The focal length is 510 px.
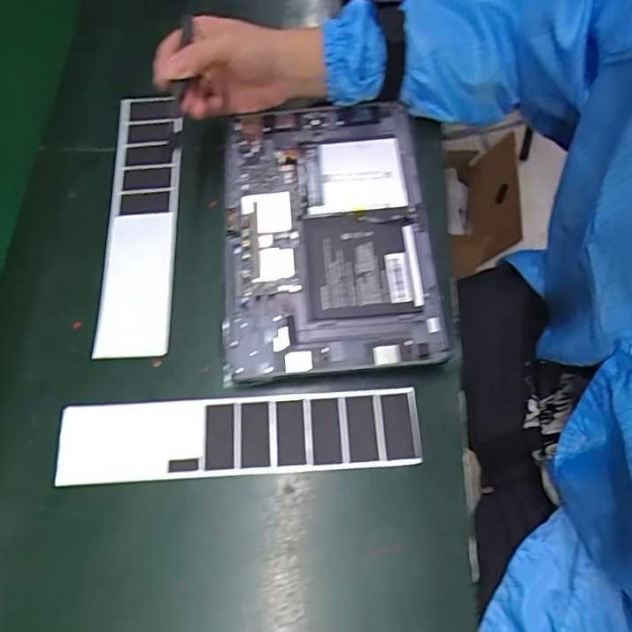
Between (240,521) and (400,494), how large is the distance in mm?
117

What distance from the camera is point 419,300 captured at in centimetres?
40.7

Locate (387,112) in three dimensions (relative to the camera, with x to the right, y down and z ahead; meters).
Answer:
(0.067, -0.190, 0.477)

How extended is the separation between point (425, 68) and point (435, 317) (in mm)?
226

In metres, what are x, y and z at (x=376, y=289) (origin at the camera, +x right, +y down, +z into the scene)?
(0.049, -0.022, 0.410)

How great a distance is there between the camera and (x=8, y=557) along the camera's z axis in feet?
1.200

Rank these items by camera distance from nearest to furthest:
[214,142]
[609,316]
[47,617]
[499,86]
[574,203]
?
[609,316]
[47,617]
[574,203]
[499,86]
[214,142]

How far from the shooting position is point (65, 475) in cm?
37.9

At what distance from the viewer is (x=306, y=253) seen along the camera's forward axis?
0.427 metres

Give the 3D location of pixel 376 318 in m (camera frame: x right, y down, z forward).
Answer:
(0.048, 0.002, 0.402)

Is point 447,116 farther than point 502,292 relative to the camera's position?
No

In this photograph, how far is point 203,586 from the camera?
35.4 cm

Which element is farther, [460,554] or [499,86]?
[499,86]

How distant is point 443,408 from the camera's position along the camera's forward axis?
0.387m

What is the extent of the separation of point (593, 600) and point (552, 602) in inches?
1.38

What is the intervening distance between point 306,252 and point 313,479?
0.181 m

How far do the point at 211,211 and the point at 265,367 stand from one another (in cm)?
16.4

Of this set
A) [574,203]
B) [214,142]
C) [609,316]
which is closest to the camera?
[609,316]

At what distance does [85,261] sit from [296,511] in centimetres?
29.8

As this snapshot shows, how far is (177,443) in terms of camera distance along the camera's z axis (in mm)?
386

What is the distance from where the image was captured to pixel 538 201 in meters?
1.261

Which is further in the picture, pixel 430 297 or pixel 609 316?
pixel 430 297

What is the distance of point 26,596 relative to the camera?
35.8 cm
